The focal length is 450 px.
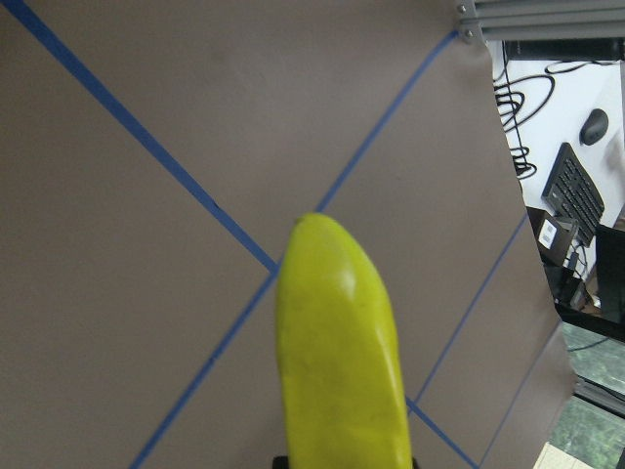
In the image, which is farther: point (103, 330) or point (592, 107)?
point (592, 107)

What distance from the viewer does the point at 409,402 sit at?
46.7 cm

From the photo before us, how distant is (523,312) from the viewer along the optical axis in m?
0.57

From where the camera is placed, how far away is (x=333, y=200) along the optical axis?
1.302 ft

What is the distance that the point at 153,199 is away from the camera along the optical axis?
313 mm

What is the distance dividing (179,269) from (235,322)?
6.3 cm

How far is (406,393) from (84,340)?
31.2 centimetres

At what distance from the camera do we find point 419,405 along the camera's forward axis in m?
0.48

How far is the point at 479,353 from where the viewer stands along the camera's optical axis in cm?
52.9

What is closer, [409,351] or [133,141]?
[133,141]

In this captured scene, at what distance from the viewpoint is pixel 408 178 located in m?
0.45

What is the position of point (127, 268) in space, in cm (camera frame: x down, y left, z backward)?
(2.1, 12.5, -30.7)

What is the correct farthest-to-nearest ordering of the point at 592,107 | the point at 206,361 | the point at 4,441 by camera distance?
the point at 592,107 → the point at 206,361 → the point at 4,441

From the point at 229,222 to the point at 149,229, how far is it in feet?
0.20

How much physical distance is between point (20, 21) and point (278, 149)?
0.18m

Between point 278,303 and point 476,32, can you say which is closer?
point 278,303

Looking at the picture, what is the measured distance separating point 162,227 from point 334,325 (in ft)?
0.74

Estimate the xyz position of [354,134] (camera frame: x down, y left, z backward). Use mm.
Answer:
(-91, -38, -405)

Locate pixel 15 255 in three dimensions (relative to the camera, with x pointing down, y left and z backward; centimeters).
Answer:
(1.1, 17.8, -27.1)

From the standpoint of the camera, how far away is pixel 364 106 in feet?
1.34

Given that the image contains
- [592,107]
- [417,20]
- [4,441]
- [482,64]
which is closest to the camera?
[4,441]

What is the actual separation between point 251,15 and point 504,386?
1.654 feet

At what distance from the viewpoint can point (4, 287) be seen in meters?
0.27
